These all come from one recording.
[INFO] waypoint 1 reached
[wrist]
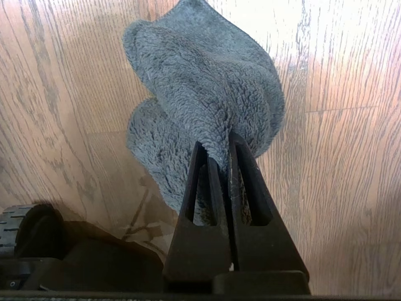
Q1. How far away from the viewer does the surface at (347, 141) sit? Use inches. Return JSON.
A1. {"value_in": 19.1}

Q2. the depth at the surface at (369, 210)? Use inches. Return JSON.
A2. {"value_in": 21.5}

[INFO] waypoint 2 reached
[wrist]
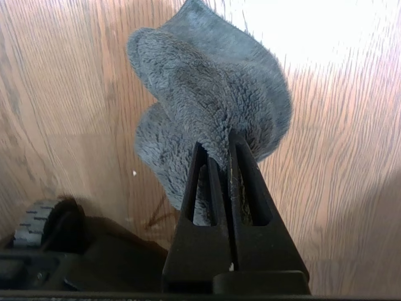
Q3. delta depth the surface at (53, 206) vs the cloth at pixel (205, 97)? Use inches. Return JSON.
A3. {"value_in": 13.7}

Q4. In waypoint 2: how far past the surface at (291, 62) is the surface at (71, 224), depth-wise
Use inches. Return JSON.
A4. {"value_in": 3.8}

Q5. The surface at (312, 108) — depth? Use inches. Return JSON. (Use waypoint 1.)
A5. {"value_in": 18.2}

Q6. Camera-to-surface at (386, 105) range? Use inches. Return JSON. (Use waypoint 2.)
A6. {"value_in": 17.3}

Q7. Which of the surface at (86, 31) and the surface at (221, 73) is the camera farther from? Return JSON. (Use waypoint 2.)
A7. {"value": "surface at (86, 31)"}

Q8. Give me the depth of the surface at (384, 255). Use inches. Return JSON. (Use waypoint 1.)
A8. {"value_in": 23.4}

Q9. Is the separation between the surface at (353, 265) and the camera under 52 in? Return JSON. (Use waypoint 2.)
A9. {"value": true}

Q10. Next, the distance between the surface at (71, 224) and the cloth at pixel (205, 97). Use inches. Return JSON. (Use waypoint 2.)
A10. {"value_in": 19.2}

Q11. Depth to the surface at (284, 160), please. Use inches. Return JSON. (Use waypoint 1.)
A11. {"value_in": 19.7}

